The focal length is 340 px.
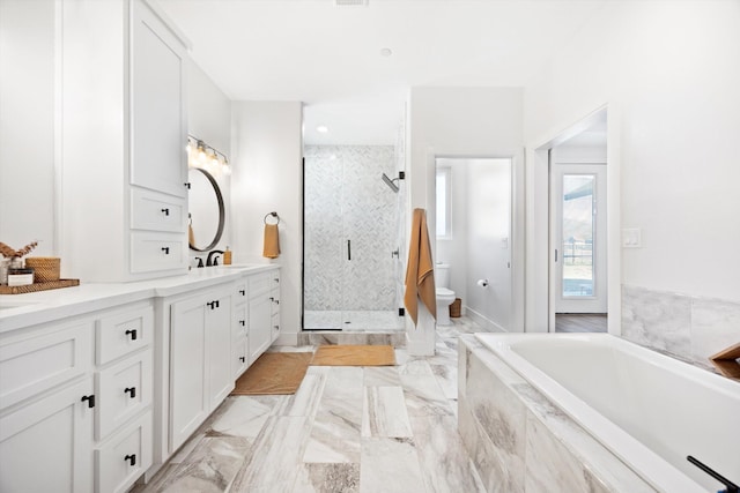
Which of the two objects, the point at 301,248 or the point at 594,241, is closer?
the point at 301,248

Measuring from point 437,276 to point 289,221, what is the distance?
2120 millimetres

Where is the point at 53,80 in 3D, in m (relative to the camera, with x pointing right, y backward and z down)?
(-1.43, -1.54, -0.75)

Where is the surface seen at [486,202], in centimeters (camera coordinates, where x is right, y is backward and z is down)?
(140, -408, -53)

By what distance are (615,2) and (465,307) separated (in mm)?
3554

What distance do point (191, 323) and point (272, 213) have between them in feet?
6.31

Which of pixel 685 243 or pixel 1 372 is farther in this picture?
pixel 685 243

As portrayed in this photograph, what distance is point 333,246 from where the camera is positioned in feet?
14.7

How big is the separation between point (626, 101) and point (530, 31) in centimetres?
91

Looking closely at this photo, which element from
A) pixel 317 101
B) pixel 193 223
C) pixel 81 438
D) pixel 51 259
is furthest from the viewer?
pixel 317 101

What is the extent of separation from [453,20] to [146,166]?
6.87 feet

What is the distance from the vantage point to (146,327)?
1.37 m

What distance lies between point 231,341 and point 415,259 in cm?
168

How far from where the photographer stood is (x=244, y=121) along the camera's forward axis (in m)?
3.46

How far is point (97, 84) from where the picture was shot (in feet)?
5.15

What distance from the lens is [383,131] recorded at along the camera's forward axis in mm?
4262

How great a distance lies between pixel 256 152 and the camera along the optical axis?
3457mm

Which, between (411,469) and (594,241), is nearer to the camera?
(411,469)

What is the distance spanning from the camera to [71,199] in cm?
156

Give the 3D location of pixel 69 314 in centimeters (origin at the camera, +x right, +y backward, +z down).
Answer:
(-90, -102, 20)

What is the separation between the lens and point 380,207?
470 cm

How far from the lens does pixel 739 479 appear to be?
3.50 feet

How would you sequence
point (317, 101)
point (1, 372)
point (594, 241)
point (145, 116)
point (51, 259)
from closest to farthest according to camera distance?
1. point (1, 372)
2. point (51, 259)
3. point (145, 116)
4. point (317, 101)
5. point (594, 241)
